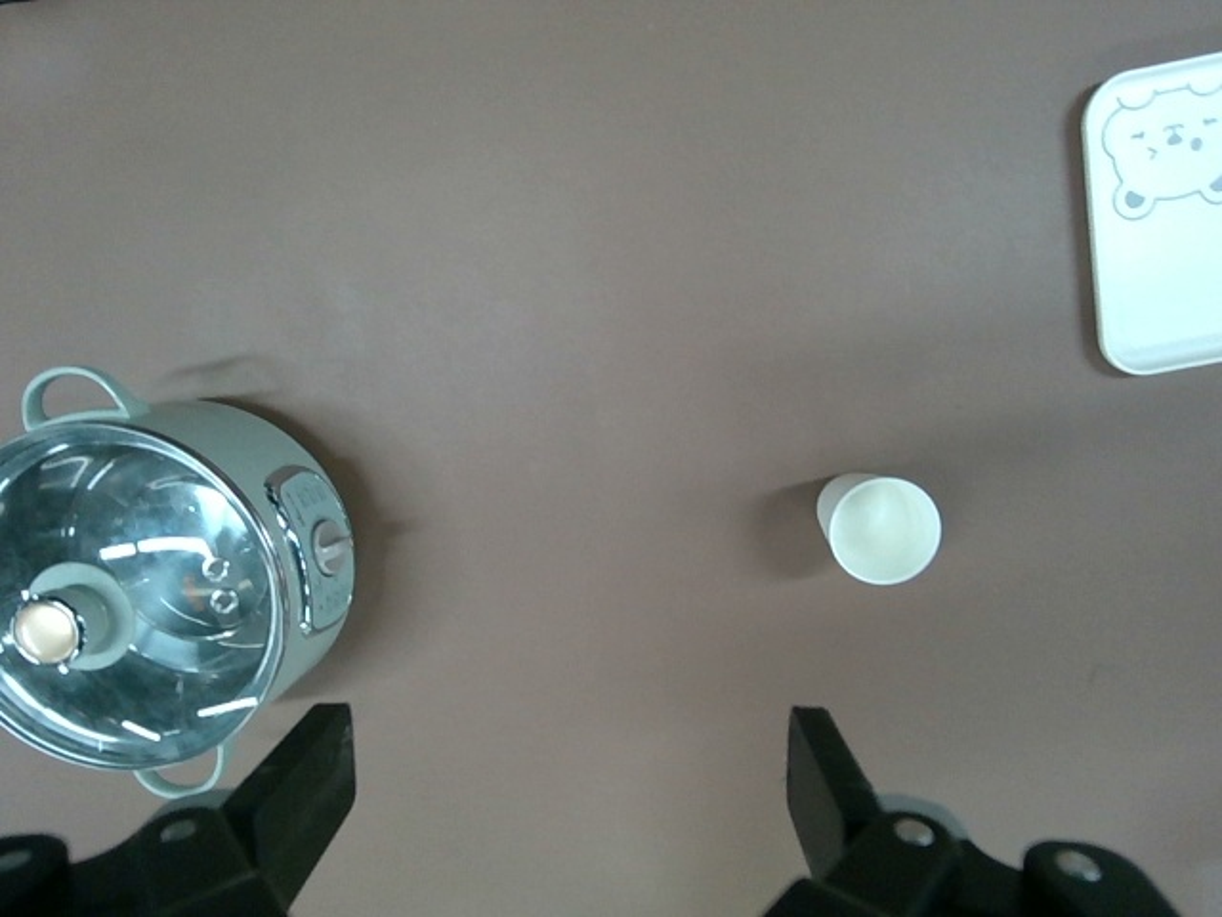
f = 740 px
To pick up the cup near [881, 524], how wide is it across (centimeters)?
8.2 cm.
What's the depth to the cup near [881, 524] (centimeters)?
54.4 cm.
